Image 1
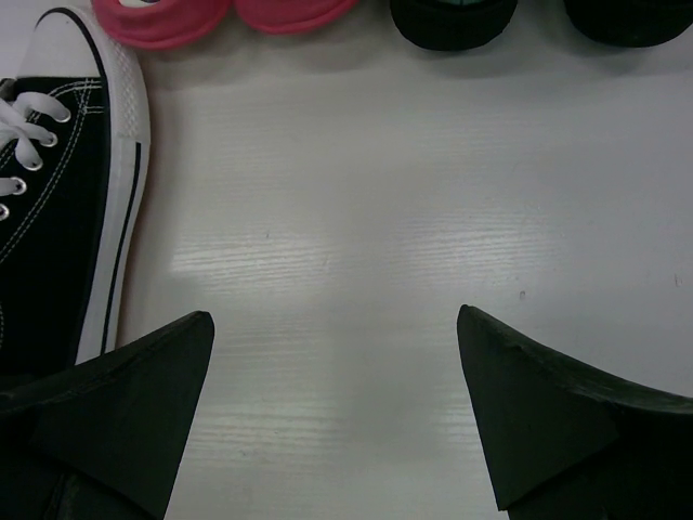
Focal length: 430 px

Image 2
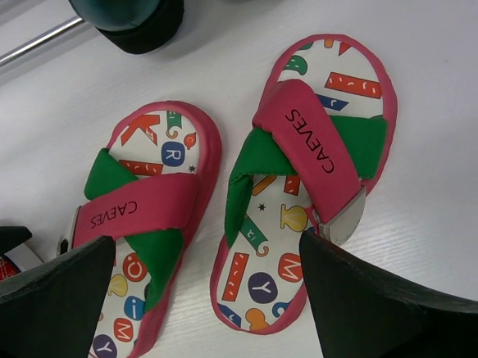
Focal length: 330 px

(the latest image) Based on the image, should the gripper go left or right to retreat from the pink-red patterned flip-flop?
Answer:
left
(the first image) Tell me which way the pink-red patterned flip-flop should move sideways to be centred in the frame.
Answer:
right
